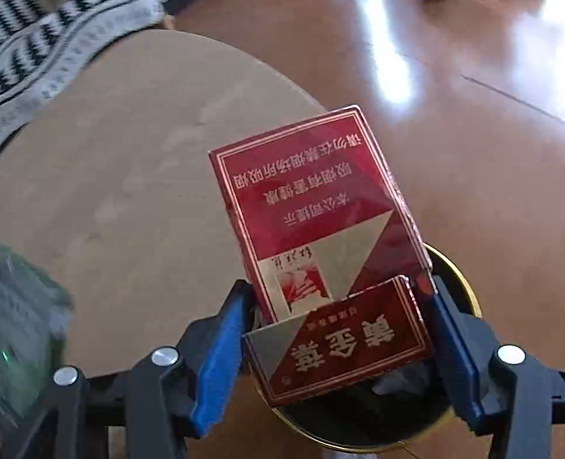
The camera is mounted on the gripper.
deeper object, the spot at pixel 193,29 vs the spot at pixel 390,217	the spot at pixel 193,29
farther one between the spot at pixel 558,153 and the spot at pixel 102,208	the spot at pixel 558,153
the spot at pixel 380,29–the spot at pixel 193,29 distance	927 millimetres
